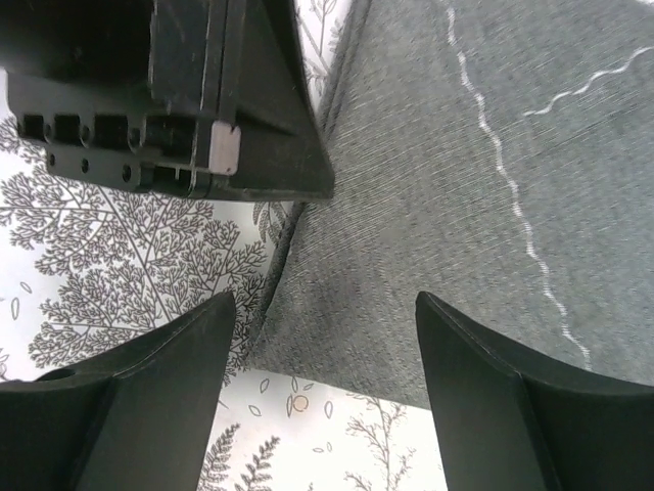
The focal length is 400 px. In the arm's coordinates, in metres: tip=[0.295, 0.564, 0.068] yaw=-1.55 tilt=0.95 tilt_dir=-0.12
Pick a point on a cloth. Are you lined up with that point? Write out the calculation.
Cloth: pixel (492, 138)
Going straight down, the gripper lands at: (312, 297)
Error right in the picture ≈ 0.091 m
Error up in the picture ≈ 0.078 m
Picture right, in the arm's axes = (cos(yaw), sin(yaw)) = (cos(-1.55), sin(-1.55)) = (0.021, -1.000)
Picture up, in the arm's axes = (-sin(yaw), cos(yaw)) = (1.000, 0.021)
Move = error right × picture right + error up × picture up = 0.091 × (0.021, -1.000) + 0.078 × (1.000, 0.021) = (0.080, -0.089) m
New position = tip + move = (0.295, 0.564) + (0.080, -0.089) = (0.375, 0.475) m
Length of the move = √(0.080² + (-0.089)²) = 0.120 m
Lined up (within 0.02 m)? 0.120 ≥ 0.02, so no
